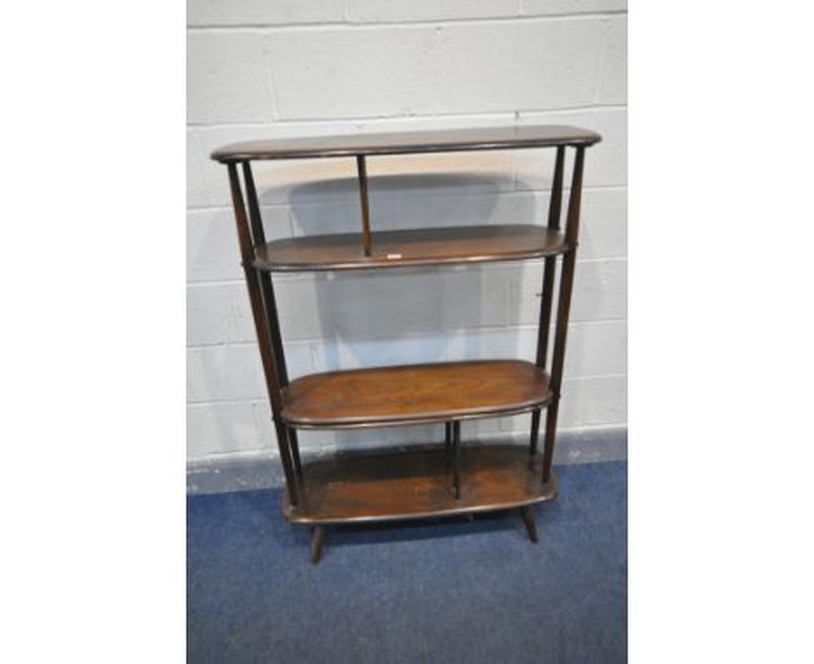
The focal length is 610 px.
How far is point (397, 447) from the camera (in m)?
2.068
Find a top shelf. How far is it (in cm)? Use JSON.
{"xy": [407, 143], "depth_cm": 143.7}
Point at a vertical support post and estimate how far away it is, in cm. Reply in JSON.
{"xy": [263, 327], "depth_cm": 154.9}
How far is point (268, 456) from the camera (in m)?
2.081
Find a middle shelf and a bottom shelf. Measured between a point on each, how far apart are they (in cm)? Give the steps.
Middle shelf: at (411, 249), depth: about 157.0 cm
Bottom shelf: at (420, 485), depth: about 187.8 cm
Offset in the image plane: about 68.9 cm
Depth offset = 187.8 - 157.0 = 30.8 cm
Distance = sqrt(offset in the image plane^2 + depth offset^2) = sqrt(68.9^2 + 30.8^2) = 75.5 cm
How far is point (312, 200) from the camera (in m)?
1.775
